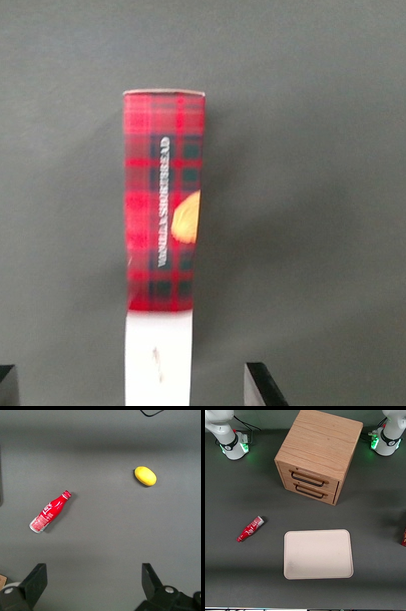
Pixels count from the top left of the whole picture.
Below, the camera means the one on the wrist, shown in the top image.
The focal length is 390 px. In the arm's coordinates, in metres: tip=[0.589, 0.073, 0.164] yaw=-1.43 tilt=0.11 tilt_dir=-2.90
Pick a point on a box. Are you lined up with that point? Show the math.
Box: pixel (162, 257)
Spot straight below the gripper: (134, 303)
Error right in the picture ≈ 0.016 m
Error up in the picture ≈ 0.029 m
Picture right, in the arm's axes = (cos(yaw), sin(yaw)) = (cos(-1.43), sin(-1.43)) = (0.140, -0.990)
Picture up, in the arm's axes = (-sin(yaw), cos(yaw)) = (0.990, 0.140)
Move = error right · picture right + error up · picture up = 0.016 · (0.140, -0.990) + 0.029 · (0.990, 0.140) = (0.031, -0.012) m
New position = tip + move = (0.589, 0.073) + (0.031, -0.012) = (0.620, 0.061) m
Length of the move = √(0.031² + (-0.012)²) = 0.033 m
Lined up (within 0.02 m)? 0.033 ≥ 0.02, so no
